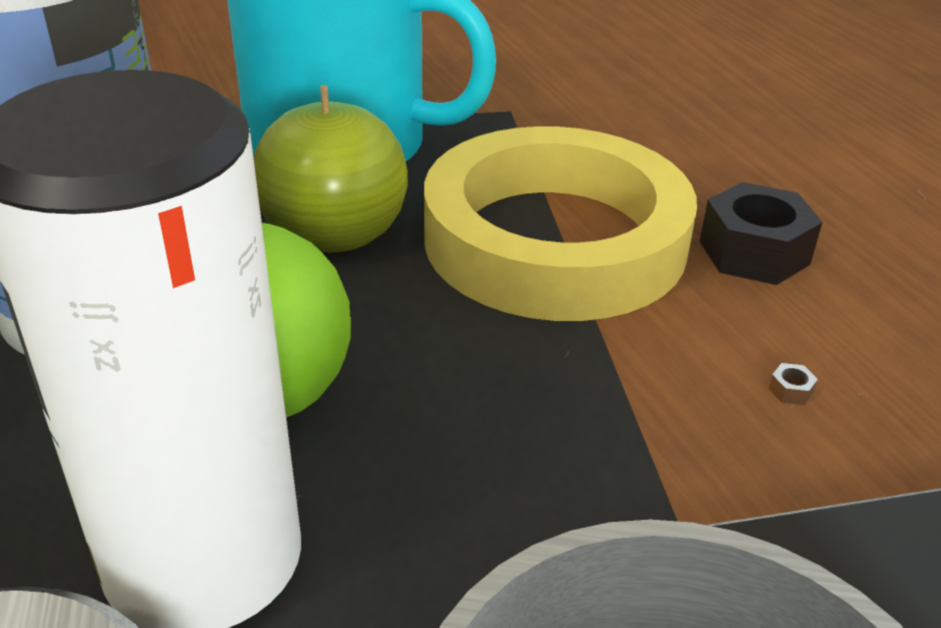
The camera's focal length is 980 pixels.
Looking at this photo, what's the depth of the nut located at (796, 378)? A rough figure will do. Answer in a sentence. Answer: In camera coordinates, the nut located at (796, 378) has a depth of 13 in.
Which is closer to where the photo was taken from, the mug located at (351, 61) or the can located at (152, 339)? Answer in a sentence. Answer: Between the can located at (152, 339) and the mug located at (351, 61), the nearer to the camera turns out to be the can.
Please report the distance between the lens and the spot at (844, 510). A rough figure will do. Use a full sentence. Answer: The camera's distance to the spot at (844, 510) comes out to 11 in.
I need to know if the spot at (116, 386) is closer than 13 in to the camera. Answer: Yes.
